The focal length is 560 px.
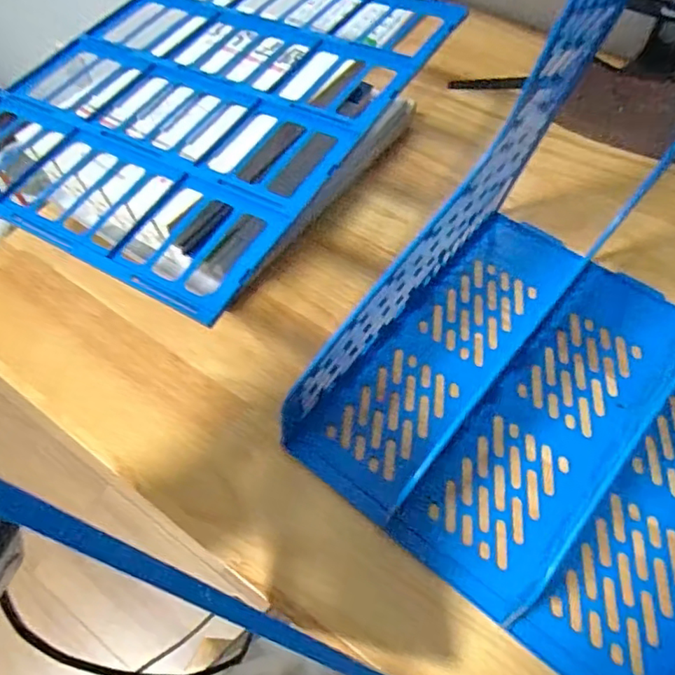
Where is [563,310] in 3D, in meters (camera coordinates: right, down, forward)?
(0.163, -0.020, 0.415)

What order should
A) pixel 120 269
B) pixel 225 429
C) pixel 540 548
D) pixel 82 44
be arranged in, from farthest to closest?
pixel 82 44, pixel 225 429, pixel 540 548, pixel 120 269

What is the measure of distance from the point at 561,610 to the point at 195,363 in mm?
275

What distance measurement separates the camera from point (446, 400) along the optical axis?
1.254 feet

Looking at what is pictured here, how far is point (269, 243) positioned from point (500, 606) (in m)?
0.239

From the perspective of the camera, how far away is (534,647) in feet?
1.017

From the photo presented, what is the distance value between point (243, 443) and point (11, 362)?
7.43 inches

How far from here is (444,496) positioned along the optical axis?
34.9 centimetres

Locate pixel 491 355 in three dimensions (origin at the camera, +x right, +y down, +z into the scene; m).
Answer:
(0.107, 0.012, 0.397)

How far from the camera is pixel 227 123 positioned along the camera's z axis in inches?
14.30

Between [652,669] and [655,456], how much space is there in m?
0.120

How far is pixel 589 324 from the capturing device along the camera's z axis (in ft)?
1.350

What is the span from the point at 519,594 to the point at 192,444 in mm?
217

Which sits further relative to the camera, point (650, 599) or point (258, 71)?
point (258, 71)

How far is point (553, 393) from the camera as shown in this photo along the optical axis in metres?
0.383

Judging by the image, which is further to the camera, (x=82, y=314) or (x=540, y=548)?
(x=82, y=314)

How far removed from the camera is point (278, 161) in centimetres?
34.5

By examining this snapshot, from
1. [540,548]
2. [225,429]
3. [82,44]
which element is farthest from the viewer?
[82,44]

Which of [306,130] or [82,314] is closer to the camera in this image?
[306,130]

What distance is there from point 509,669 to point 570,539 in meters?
0.080

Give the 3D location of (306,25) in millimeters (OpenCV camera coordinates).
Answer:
(-24, -235, 417)

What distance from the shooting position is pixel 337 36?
406 millimetres

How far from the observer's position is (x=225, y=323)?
0.410m
